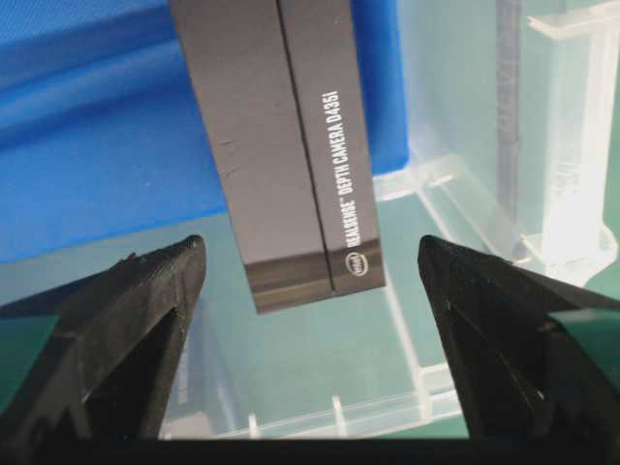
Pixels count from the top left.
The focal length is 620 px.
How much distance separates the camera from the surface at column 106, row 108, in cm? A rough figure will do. 29
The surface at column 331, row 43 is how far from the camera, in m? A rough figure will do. 0.19
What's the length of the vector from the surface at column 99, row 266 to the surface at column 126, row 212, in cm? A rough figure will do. 3
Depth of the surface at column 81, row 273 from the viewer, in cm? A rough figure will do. 31
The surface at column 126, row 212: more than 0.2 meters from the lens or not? Yep
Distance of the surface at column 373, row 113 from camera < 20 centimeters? Nope
